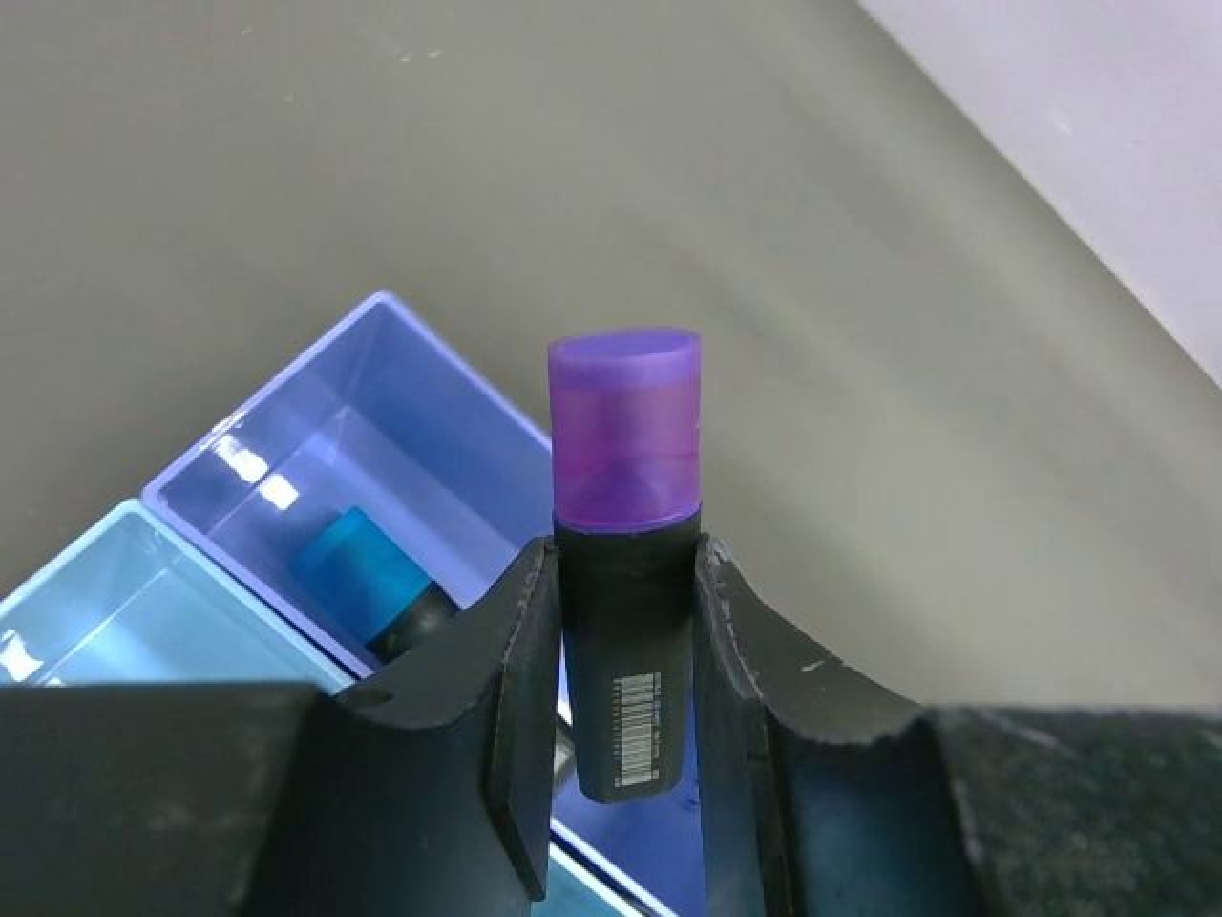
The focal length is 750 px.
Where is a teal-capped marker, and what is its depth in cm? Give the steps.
Position in the image: (354, 558)
Endpoints: (337, 622), (405, 555)
Size in pixels = √((405 - 337)² + (622 - 555)²) = 95 px
Physical size ≈ 2.7 cm
Distance from the camera = focal length · physical size / size in pixels = 750 · 2.7 / 95 = 21.3 cm
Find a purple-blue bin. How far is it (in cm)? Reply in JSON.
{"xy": [430, 409], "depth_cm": 21.7}
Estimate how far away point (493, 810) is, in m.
0.068
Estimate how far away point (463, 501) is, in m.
0.251
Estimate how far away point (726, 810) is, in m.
0.079
